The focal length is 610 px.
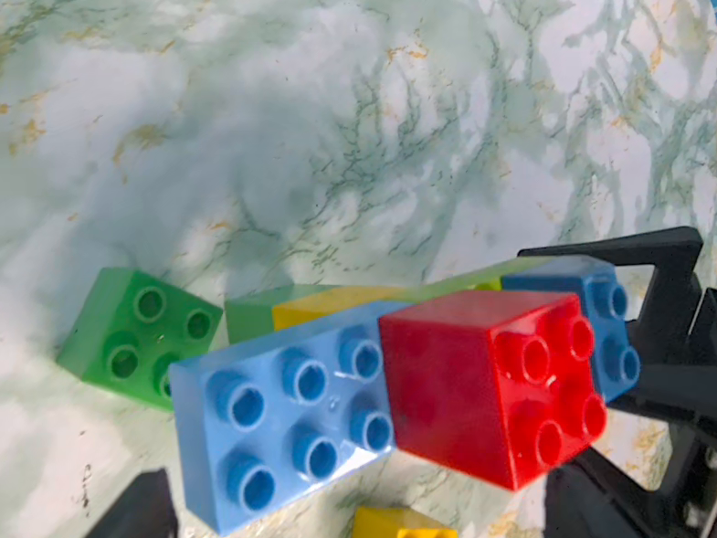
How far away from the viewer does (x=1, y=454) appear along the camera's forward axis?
7.70 inches

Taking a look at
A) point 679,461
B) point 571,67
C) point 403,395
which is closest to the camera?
point 403,395

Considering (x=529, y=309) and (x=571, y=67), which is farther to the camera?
(x=571, y=67)

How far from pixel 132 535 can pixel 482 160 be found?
0.887 feet

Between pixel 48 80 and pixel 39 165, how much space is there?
0.027 m

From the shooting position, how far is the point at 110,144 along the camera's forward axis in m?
0.210

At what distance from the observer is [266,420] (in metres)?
0.132

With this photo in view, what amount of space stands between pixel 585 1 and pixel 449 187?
176mm

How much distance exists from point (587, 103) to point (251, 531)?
29.5 centimetres

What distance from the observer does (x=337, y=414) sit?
144 millimetres

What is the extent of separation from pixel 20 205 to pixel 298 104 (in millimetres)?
114

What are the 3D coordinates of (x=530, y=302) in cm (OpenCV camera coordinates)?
(3.9, 0.6, 14.2)

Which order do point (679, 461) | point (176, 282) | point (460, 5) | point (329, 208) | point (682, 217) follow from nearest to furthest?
1. point (679, 461)
2. point (176, 282)
3. point (329, 208)
4. point (460, 5)
5. point (682, 217)

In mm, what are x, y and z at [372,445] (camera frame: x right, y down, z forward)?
(3, 36, 147)

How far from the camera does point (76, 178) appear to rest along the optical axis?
204 mm

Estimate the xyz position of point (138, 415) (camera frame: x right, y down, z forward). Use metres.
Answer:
(-0.075, 0.045, 0.219)

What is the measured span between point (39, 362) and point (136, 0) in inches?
4.81

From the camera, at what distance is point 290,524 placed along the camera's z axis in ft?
0.839

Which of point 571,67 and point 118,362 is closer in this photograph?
point 118,362

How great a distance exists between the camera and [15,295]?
7.69 inches

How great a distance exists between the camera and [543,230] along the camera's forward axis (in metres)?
0.351

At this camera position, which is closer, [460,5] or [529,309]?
[529,309]

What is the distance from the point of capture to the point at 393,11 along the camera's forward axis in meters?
0.287
